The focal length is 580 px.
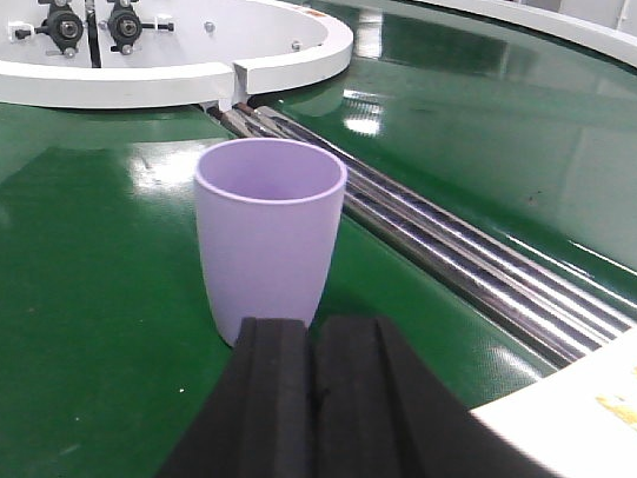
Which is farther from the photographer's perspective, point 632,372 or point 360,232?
point 360,232

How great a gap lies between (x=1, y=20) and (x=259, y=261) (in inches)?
34.47

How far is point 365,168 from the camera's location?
54.9cm

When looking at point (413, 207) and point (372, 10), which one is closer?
point (413, 207)

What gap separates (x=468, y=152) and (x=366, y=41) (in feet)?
1.587

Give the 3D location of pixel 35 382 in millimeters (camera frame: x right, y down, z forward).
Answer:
(-140, 71, 293)

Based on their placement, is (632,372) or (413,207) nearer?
(632,372)

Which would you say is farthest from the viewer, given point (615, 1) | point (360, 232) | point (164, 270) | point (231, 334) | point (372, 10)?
point (615, 1)

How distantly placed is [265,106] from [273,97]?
0.034 m

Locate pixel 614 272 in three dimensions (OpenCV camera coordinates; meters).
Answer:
(0.214, 0.024, 0.428)

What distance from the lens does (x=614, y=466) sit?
0.765ft

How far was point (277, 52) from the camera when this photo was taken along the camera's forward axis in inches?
41.44

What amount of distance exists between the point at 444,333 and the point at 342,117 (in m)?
0.373

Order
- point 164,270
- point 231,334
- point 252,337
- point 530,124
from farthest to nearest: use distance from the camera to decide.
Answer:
point 530,124
point 164,270
point 231,334
point 252,337

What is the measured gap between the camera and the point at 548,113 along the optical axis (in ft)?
2.401

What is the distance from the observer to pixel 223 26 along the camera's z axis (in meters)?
1.086

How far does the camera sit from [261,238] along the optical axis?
0.266m

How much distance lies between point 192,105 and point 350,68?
0.953 feet

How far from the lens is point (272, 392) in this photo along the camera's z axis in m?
0.091

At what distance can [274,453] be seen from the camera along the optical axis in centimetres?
7.8

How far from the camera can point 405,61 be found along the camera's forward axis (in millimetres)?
905

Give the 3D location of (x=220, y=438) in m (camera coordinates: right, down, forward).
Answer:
(-0.013, 0.027, 0.082)
